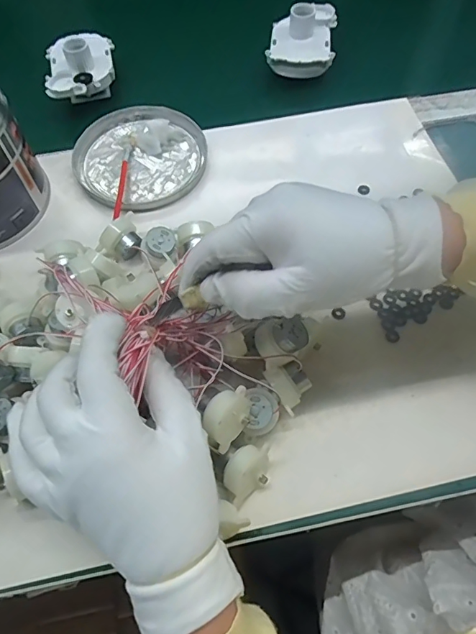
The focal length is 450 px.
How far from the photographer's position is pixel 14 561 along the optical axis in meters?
0.285

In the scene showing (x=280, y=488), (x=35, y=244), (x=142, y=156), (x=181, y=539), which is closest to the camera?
(x=181, y=539)

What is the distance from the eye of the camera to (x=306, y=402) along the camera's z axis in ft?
1.066

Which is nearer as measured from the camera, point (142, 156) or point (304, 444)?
point (304, 444)

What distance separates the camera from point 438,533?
1.280 feet

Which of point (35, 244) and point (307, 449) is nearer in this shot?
point (307, 449)

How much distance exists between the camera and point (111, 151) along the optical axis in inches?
17.74

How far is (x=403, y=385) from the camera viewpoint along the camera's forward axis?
332 millimetres

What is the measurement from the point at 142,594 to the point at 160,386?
105mm

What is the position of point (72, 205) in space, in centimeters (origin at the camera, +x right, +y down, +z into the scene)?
(-15.7, -10.6, 42.4)

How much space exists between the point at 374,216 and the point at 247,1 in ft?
3.320

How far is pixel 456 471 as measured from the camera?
0.999 ft

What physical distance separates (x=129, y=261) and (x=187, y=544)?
0.241 m

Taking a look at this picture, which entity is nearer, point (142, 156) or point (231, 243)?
point (231, 243)

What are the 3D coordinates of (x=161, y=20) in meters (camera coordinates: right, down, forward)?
(-0.186, -0.721, 1.084)

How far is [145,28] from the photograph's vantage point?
3.605 feet

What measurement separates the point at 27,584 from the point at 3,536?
0.035 metres

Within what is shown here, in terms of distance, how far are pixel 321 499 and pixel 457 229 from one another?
19.0cm

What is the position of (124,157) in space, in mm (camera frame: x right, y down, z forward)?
(-114, -159, 444)

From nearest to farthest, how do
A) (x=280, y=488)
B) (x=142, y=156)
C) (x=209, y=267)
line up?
(x=209, y=267)
(x=280, y=488)
(x=142, y=156)

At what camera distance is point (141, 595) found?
0.225 m

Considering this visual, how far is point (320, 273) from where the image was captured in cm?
23.3

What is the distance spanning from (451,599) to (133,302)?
317mm
